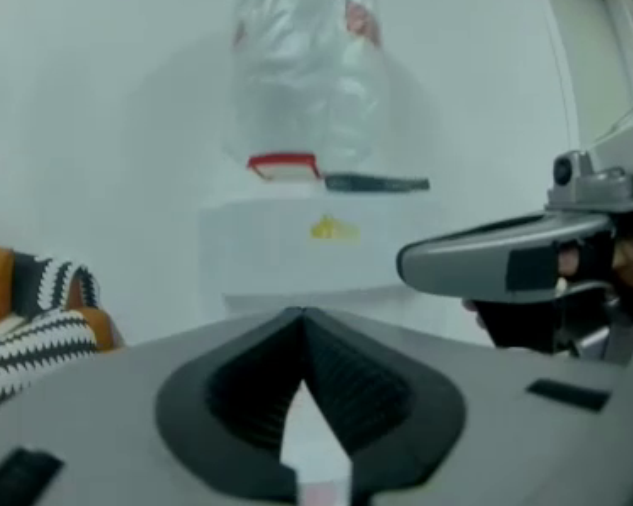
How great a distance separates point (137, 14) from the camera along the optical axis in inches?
14.93

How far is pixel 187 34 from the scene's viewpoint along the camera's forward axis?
0.422 metres

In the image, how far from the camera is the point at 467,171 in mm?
624

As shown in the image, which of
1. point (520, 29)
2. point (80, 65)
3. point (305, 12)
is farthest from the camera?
point (520, 29)

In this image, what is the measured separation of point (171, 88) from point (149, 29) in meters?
0.196

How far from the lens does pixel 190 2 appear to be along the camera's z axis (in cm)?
39.5

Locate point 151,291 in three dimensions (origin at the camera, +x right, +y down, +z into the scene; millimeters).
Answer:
(-395, 113, 571)

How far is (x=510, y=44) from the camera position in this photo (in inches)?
21.98

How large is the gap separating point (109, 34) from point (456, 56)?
3.256 feet

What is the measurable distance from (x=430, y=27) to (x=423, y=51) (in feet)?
0.315

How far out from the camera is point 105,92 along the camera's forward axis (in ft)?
1.407

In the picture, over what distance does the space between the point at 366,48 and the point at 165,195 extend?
51.6cm

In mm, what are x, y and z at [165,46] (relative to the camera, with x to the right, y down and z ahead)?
(-377, -477, 422)

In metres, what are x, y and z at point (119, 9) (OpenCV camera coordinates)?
(-0.544, -0.609, 0.362)

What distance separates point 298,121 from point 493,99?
71.4cm

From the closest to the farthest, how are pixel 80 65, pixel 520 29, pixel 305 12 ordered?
pixel 305 12 → pixel 80 65 → pixel 520 29

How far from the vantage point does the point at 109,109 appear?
443mm

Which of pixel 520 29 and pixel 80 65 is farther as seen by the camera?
pixel 520 29

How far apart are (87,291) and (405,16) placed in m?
1.136

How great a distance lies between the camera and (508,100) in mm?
602

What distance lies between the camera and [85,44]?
1.230ft

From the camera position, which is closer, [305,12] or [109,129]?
[305,12]

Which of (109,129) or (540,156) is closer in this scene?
(109,129)
